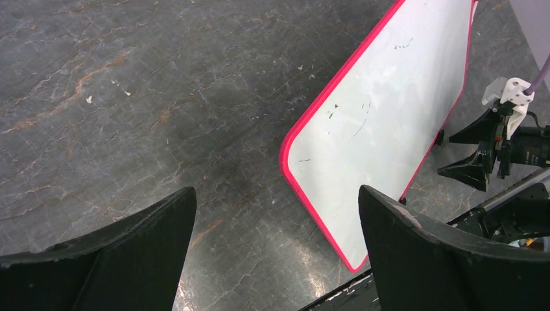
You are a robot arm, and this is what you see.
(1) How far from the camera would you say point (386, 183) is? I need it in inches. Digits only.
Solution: 15.4
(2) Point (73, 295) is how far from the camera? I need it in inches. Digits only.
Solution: 2.6
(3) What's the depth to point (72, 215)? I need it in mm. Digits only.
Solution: 346
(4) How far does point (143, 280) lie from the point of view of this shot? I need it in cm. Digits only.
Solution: 9.4
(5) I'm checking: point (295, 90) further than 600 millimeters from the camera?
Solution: no
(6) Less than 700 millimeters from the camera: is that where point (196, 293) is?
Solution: yes
